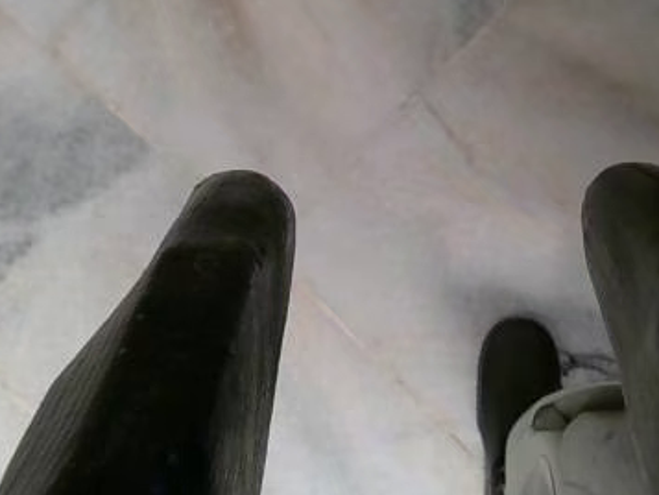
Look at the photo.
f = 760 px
From where the picture was taken, the surface at (272, 56) is about 0.645 m away.
Along the camera's viewing axis, the surface at (52, 303) is 0.677 m out.
The Euclidean distance from the surface at (569, 301) to the surface at (35, 165) measures 0.477 m.
In camera coordinates, the surface at (113, 10) has a depth of 0.660 m.
The camera sees the surface at (35, 165) at a depth of 0.674 m.
